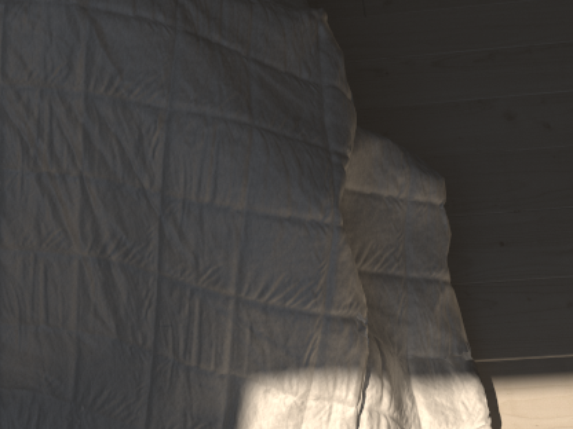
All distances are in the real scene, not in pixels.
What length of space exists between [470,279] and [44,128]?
1.81 feet

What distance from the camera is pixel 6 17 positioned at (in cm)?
108

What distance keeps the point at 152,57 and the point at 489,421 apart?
474mm

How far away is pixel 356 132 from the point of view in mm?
1251

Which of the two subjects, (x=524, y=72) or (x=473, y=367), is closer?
(x=473, y=367)

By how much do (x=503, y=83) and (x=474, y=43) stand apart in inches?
4.0

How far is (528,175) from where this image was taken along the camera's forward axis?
1543 mm

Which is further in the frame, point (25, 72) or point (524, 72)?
point (524, 72)

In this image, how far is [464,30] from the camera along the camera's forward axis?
5.84 feet

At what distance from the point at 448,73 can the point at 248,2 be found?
0.60 metres

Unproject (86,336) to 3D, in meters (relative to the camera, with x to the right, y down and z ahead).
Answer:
(-0.19, 0.12, 1.18)

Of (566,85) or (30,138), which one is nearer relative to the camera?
(30,138)

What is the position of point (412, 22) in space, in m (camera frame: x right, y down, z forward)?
(0.19, -0.28, 1.81)

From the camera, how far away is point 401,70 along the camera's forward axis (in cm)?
172

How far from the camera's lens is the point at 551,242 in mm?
1455

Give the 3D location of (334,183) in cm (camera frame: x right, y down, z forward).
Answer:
(4, -3, 111)

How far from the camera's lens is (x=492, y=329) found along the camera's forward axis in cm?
137

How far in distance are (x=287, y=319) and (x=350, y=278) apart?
2.7 inches

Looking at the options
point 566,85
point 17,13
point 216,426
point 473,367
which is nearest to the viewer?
point 17,13

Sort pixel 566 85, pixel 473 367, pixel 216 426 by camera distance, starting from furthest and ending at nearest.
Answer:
pixel 566 85
pixel 473 367
pixel 216 426

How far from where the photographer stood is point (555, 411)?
1281 millimetres

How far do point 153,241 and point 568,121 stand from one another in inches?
27.8

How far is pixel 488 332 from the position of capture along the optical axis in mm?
1365
